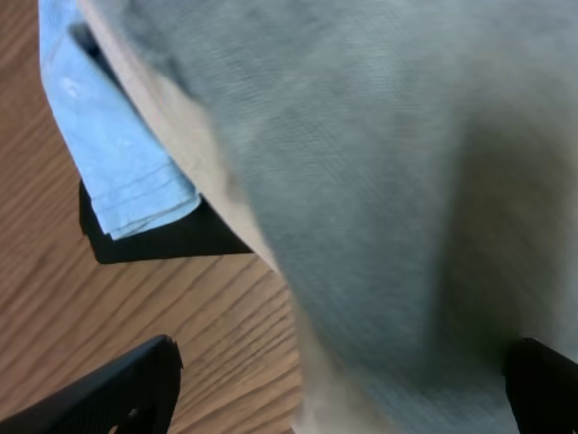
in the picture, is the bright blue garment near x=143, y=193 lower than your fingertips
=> no
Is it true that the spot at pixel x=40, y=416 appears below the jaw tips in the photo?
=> yes
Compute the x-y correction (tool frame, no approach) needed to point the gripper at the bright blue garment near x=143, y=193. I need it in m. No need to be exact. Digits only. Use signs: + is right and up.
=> [-0.08, 0.01]
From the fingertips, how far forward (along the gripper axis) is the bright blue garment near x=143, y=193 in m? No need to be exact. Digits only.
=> 0.08
